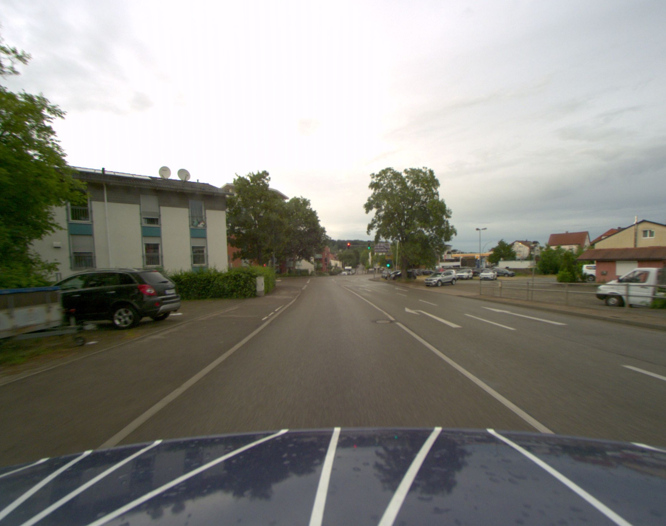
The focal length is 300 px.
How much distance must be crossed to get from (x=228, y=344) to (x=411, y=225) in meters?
36.5

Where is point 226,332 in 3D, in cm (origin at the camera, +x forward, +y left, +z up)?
(833, 299, -195)

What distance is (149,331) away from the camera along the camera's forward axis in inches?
334

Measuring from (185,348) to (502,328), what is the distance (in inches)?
330

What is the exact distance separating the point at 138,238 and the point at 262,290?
956 cm

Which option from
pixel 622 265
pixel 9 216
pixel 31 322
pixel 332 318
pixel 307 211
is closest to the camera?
pixel 31 322

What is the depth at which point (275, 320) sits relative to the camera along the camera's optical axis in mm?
10458

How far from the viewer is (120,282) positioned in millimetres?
8435

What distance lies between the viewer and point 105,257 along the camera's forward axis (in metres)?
19.3

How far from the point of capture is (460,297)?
18970 millimetres

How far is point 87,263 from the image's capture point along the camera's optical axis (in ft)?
62.2

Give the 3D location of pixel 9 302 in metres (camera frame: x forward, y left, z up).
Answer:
(5.78, 6.18, -0.76)

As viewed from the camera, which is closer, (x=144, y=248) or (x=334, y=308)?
(x=334, y=308)

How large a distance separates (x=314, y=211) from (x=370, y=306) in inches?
1791

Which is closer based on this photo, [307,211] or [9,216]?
[9,216]

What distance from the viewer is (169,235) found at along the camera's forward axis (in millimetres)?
21464

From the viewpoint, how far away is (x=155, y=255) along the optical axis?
820 inches

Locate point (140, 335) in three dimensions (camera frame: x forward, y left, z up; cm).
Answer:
(810, 522, -196)

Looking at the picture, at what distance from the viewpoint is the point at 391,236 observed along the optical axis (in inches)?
1641

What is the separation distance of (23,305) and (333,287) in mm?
25871

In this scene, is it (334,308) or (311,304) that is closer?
(334,308)

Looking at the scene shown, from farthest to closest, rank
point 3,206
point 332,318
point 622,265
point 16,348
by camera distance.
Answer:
point 622,265
point 3,206
point 332,318
point 16,348

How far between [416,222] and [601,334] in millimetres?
30917
